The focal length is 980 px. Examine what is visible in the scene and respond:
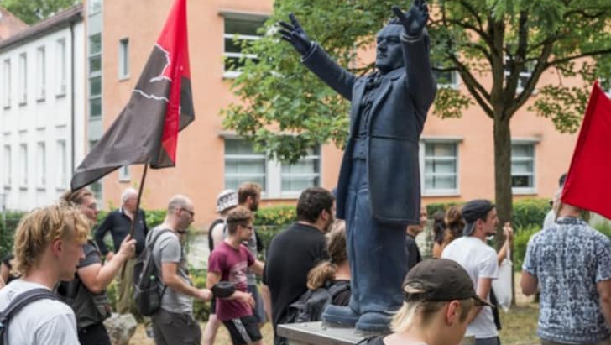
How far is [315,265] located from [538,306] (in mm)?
9122

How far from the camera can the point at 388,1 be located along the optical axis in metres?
13.4

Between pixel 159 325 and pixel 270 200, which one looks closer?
pixel 159 325

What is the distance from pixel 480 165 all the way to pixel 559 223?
27.5 metres

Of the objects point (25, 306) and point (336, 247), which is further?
point (336, 247)

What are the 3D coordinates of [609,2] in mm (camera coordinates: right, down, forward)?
(4443, -2488, 14232)

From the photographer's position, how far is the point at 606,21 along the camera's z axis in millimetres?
15324

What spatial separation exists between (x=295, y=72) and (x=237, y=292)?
244 inches

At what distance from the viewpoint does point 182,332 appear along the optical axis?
8.05 metres

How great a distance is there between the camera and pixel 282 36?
5318 millimetres

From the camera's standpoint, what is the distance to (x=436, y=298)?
3.20 metres

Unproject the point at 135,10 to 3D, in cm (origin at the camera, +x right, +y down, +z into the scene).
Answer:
(-525, -500, 3024)

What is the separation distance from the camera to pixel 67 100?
36.1m

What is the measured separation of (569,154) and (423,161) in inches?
256

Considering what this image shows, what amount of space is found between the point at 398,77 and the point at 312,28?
9127mm

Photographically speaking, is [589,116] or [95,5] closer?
[589,116]

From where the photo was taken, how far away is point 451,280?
321cm

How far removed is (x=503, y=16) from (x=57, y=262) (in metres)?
9.22

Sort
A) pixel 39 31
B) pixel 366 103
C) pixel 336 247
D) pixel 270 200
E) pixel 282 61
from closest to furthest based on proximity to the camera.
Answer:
pixel 366 103, pixel 336 247, pixel 282 61, pixel 270 200, pixel 39 31

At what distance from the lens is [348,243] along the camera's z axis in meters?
5.03

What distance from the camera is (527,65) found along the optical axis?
734 inches

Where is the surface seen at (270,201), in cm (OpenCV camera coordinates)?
(-104, 85, 2911)

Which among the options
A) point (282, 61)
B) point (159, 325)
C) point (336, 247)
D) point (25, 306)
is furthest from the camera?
point (282, 61)
